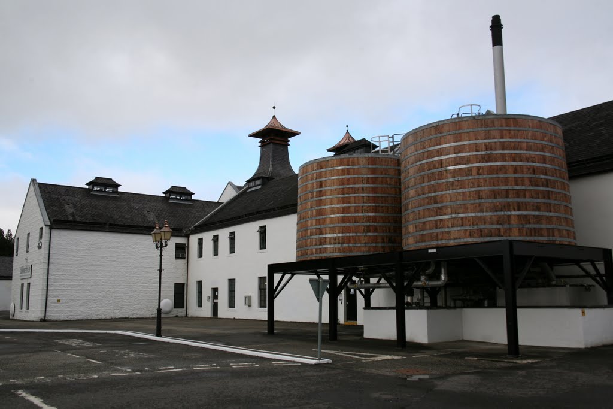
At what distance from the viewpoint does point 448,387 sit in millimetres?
9203

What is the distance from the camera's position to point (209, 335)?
830 inches

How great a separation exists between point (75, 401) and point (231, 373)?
341 cm

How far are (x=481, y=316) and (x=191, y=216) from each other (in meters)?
30.8

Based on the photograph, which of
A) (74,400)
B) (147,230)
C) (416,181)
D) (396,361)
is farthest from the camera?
(147,230)

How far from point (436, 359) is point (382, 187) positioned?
22.1 ft

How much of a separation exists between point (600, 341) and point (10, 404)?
44.3 ft

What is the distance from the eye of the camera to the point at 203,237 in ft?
131

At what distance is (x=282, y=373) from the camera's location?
35.8ft

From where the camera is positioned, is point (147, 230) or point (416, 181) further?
point (147, 230)

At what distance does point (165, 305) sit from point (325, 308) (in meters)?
13.6

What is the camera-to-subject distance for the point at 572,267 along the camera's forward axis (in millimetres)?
17938

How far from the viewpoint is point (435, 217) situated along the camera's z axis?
1458cm

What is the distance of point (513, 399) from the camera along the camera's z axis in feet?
26.9

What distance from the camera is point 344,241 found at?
59.0 ft

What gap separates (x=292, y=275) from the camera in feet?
70.1

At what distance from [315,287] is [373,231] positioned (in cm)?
603

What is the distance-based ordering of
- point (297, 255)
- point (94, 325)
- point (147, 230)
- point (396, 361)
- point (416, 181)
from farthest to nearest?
point (147, 230)
point (94, 325)
point (297, 255)
point (416, 181)
point (396, 361)

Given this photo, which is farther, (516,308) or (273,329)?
(273,329)

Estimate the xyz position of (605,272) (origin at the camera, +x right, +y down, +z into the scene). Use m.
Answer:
(8.47, 1.93, 15.94)

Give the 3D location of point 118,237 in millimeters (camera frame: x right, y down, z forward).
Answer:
(-12746, 2236, 38219)

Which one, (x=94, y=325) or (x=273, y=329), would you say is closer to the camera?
(x=273, y=329)

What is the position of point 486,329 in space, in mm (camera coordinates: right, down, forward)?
(5367, 3703, 16734)
